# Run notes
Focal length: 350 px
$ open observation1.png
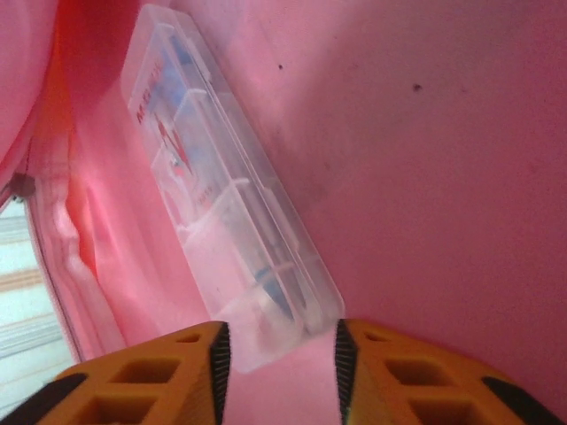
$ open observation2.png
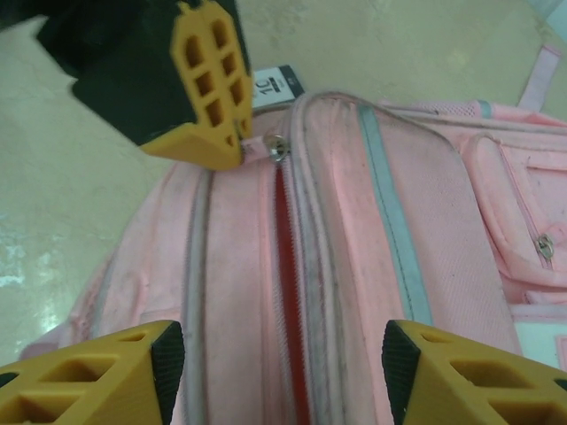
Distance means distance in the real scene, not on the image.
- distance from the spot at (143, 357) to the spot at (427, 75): 17.4 in
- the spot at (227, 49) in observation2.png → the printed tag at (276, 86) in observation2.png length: 9.8 in
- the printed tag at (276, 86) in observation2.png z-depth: 14.6 in
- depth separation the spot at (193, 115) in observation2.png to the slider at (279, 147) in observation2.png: 1.2 in
